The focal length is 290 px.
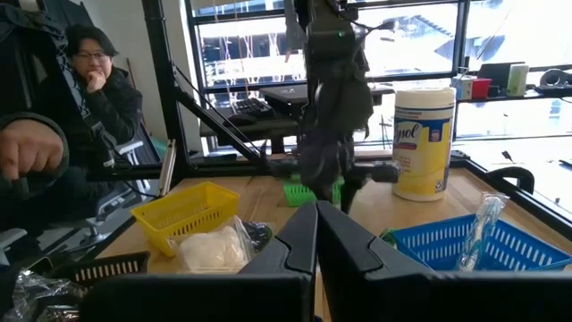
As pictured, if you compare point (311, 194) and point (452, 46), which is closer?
point (311, 194)

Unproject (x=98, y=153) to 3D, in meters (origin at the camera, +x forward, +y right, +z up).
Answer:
(0.783, -0.526, 0.019)

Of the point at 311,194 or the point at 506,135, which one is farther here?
the point at 506,135

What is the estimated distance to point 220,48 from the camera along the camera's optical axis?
3.314 m

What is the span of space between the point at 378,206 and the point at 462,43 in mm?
3401

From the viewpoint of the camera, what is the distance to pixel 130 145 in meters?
1.482

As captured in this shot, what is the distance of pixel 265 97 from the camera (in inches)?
51.88

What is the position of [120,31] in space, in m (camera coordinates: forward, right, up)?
(3.000, -1.795, 1.347)

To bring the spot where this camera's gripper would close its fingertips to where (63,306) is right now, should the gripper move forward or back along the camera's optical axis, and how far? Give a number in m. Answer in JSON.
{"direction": "forward", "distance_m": 0.177}

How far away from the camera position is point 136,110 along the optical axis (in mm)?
1563

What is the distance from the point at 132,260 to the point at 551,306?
42.1cm

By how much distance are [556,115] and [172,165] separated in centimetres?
390.5

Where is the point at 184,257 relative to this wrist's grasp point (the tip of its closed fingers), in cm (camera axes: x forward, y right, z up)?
(26.0, -14.8, -10.5)

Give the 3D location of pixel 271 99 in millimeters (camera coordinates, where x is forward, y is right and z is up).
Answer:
(1242, -87, 260)

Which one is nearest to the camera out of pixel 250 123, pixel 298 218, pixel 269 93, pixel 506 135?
pixel 298 218

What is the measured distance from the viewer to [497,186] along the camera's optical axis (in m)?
0.586

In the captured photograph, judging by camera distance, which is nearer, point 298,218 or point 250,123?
point 298,218

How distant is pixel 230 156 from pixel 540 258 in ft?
2.368

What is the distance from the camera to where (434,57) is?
3235 mm

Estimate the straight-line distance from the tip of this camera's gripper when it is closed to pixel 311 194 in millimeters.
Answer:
461

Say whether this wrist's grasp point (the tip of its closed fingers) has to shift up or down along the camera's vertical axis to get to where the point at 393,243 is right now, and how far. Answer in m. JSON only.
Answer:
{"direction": "down", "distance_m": 0.089}

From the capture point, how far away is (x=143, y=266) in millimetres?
355

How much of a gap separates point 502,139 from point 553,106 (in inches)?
22.08

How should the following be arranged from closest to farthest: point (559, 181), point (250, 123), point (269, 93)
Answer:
point (250, 123) < point (269, 93) < point (559, 181)

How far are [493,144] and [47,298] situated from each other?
148.74 inches

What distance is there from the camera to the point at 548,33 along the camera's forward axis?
3.020 metres

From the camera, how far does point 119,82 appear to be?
150.2cm
